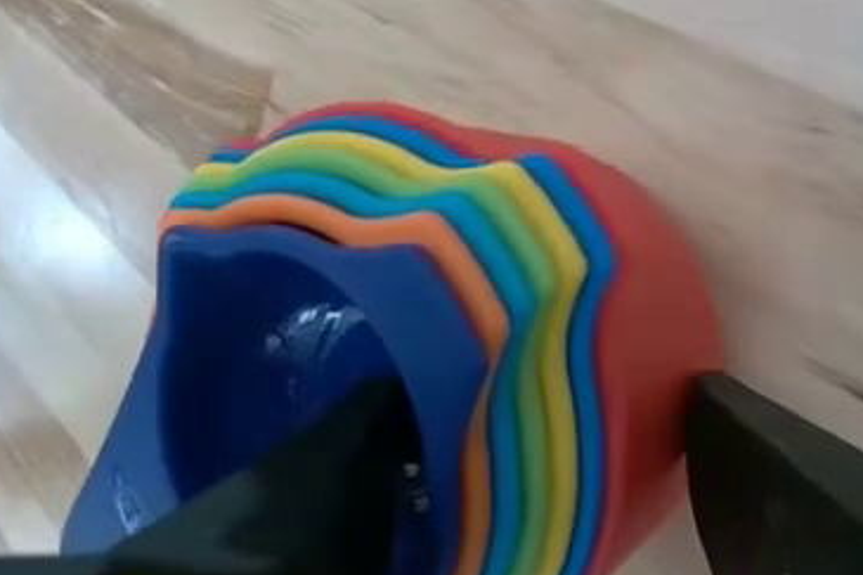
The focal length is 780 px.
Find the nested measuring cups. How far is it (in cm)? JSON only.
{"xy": [483, 358], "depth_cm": 8.6}
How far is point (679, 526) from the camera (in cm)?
12.6
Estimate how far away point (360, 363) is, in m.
0.11
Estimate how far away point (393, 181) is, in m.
0.10
